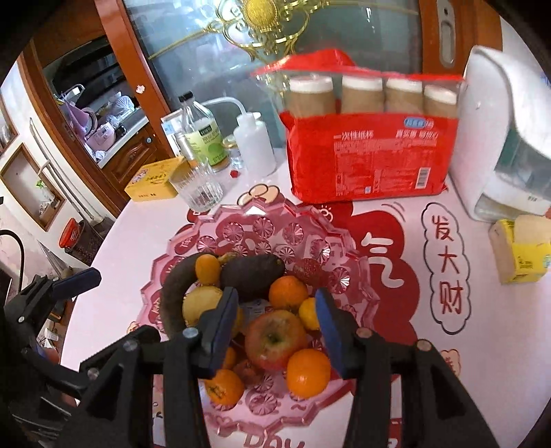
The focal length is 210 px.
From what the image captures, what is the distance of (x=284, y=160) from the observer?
0.426m

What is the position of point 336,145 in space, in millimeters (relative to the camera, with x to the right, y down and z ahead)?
(77, -118, 245)

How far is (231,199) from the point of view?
0.392 m

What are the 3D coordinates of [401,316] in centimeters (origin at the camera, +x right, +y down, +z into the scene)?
(15.5, 9.8, 21.5)

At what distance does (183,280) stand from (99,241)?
1.337 m

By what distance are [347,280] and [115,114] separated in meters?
1.649

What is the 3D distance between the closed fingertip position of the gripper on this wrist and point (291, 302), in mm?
95

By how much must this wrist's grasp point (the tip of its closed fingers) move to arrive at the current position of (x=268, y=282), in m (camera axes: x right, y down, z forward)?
(-0.011, 0.015, 0.109)

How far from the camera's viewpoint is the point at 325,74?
19.6cm

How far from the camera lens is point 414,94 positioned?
0.183m

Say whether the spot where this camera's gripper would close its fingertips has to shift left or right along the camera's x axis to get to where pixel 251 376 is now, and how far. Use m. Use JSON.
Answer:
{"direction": "left", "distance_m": 0.026}

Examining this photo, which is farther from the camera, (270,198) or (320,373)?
(270,198)

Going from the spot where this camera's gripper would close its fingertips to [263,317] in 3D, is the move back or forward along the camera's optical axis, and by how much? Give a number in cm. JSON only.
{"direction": "forward", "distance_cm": 6.6}

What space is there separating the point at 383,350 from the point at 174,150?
0.595 m

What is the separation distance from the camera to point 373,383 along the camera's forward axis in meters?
0.050

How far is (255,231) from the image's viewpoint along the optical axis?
11.13 inches

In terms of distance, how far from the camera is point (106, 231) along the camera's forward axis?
111.5 centimetres

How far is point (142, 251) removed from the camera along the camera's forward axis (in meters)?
0.369

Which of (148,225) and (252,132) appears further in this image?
(148,225)

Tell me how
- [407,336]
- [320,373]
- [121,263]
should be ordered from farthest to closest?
[121,263] → [407,336] → [320,373]

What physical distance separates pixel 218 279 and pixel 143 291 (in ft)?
0.348

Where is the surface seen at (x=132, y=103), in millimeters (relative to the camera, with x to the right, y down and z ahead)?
(-1077, -1001, 1062)

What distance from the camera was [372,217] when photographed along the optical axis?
303 mm

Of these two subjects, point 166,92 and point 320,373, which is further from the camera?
point 166,92

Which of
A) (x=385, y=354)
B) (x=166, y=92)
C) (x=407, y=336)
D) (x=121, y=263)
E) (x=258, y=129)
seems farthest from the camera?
(x=166, y=92)

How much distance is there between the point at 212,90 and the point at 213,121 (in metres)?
0.109

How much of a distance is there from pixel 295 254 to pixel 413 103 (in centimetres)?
26.2
